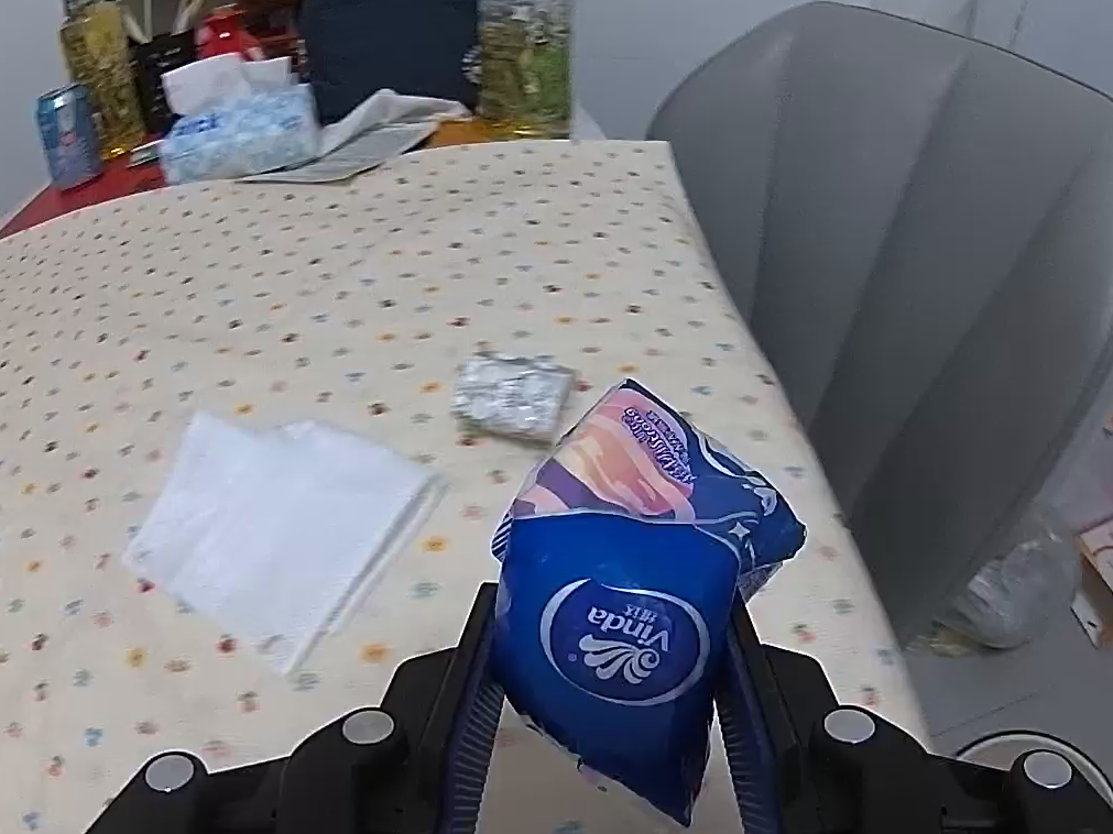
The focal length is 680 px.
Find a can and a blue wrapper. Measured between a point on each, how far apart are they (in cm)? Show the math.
Can: at (63, 116), depth ≈ 47.7 cm
Blue wrapper: at (625, 548), depth ≈ 10.6 cm
Gap across the image ≈ 66.1 cm
Depth gap = 47.7 − 10.6 = 37.1 cm
Total distance = √(gap across the image² + depth gap²) = √(66.1² + 37.1²) = 75.8 cm
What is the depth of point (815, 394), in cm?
65.1
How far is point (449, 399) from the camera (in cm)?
29.2
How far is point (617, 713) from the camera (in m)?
0.092
